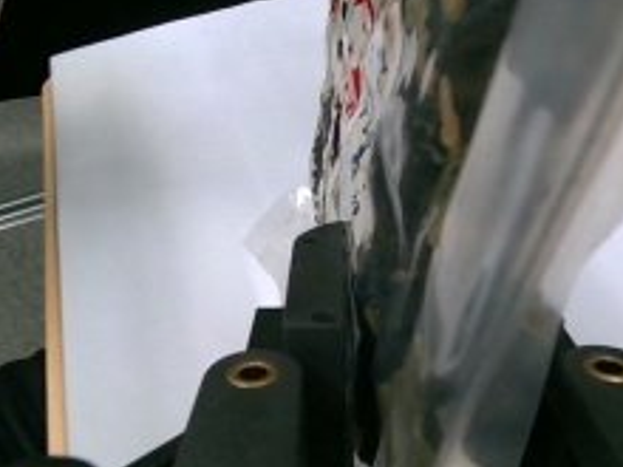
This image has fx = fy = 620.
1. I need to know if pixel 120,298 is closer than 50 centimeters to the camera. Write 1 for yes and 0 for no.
1
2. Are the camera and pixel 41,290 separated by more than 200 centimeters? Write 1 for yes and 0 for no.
0
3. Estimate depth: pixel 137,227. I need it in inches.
about 14.7 inches
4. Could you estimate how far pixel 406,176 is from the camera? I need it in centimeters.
about 7.3 centimeters
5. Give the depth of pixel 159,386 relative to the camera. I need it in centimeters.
about 30.3 centimeters
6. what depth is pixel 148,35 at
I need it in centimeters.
about 52.2 centimeters
